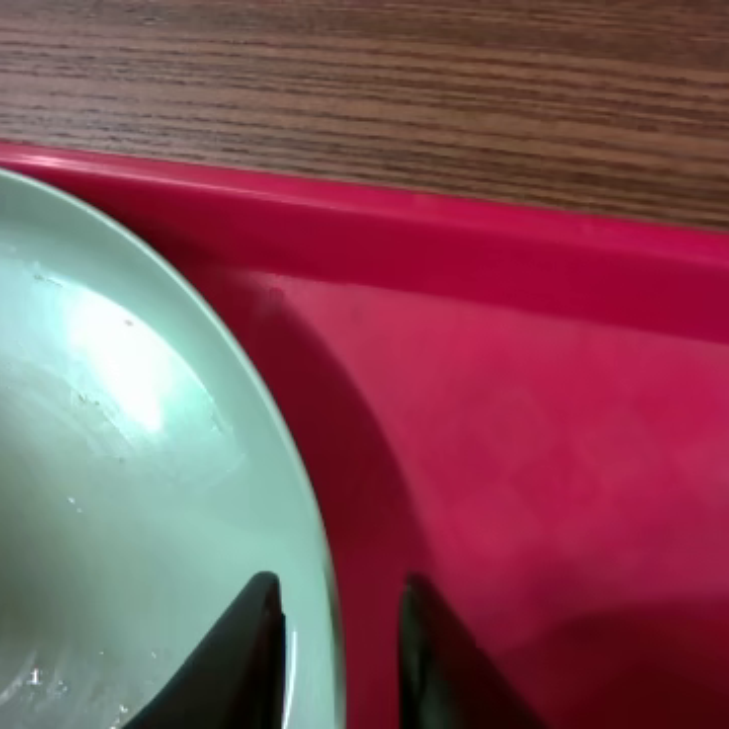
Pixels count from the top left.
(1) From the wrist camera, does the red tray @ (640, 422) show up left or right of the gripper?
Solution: right
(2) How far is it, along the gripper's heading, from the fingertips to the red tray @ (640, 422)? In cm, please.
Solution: approximately 2.9 centimeters
